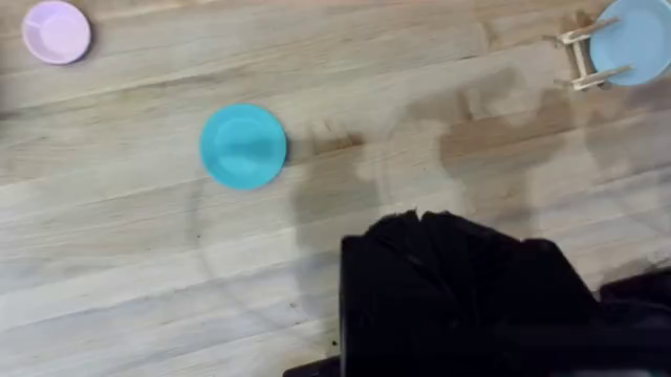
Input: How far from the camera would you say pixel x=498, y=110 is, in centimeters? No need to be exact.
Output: 56 centimeters
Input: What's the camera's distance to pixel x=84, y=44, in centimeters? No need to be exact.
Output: 49 centimeters
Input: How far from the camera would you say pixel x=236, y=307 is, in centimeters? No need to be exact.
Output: 53 centimeters
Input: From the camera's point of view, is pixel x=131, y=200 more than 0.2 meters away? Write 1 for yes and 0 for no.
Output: 1
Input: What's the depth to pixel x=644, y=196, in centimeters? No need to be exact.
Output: 59 centimeters
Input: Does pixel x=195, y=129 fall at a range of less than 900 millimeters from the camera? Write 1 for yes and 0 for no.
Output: 1
